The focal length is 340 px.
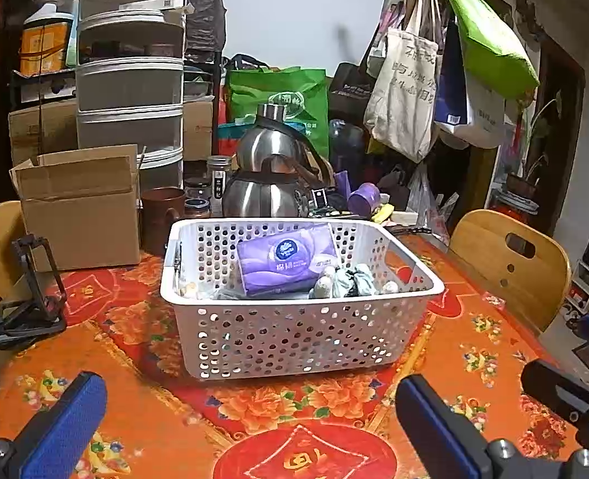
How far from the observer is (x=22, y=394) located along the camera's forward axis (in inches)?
10.64

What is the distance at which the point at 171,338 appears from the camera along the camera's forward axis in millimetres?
415

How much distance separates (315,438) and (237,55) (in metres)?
1.485

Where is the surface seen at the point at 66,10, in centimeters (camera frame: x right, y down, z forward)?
(-83.4, -94.3, 88.5)

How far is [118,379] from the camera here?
0.332 m

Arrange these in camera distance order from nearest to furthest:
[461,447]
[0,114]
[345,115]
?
[461,447], [0,114], [345,115]

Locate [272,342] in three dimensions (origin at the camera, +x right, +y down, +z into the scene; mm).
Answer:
(-21, 101, 328)

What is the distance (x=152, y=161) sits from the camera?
2.120 feet

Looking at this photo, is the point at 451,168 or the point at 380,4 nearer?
the point at 451,168

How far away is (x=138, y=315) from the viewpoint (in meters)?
0.444

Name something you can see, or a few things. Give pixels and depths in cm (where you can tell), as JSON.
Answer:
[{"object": "black phone stand", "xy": [30, 296]}, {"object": "cardboard box", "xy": [80, 207], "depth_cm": 48.6}, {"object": "white perforated basket", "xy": [293, 338], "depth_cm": 33.0}, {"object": "purple tissue pack", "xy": [288, 257], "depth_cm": 41.6}]

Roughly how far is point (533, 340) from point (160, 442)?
621 millimetres

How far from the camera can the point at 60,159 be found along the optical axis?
20.98 inches

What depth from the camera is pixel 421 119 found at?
960 mm

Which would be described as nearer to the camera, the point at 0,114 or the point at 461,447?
the point at 461,447

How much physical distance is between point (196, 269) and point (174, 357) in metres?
0.145

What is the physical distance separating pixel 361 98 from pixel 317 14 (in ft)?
1.697

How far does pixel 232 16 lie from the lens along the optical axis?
131.1 centimetres
